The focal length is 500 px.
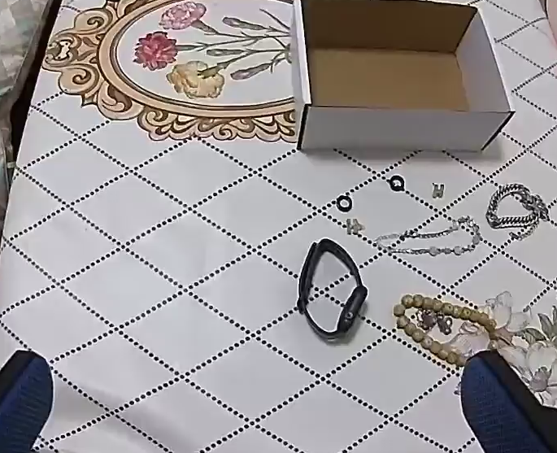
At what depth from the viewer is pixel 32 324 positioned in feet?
1.175

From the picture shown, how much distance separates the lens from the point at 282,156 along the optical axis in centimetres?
42.1

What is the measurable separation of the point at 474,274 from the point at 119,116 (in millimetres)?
338

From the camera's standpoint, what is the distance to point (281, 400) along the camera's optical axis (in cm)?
35.6

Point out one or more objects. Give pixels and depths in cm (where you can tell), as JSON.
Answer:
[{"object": "wooden bead bracelet", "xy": [450, 320]}, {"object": "table", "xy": [120, 307], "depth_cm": 37.0}, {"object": "thin silver chain", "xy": [429, 238]}, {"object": "white cardboard box", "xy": [401, 76], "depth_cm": 45.5}, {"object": "black watch", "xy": [332, 291], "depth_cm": 38.6}, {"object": "chunky silver chain bracelet", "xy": [516, 210]}]

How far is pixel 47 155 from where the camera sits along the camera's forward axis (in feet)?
1.339

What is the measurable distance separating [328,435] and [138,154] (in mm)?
276

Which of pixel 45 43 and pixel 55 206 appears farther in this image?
pixel 45 43

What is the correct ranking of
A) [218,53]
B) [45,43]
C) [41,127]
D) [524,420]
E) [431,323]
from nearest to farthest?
[524,420] → [431,323] → [41,127] → [218,53] → [45,43]

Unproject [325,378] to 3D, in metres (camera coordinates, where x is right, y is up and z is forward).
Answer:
(0.036, -0.114, 0.364)

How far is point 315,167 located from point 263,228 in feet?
0.231

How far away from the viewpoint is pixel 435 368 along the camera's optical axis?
14.56 inches

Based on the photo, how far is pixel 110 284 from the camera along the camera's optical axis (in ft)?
1.234

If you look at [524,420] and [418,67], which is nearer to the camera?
[524,420]

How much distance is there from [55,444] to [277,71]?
0.376 meters

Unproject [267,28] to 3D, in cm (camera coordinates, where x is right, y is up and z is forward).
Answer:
(-1.0, 19.6, 46.8)

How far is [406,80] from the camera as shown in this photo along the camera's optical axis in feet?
1.486

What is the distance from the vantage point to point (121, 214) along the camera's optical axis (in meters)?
0.396
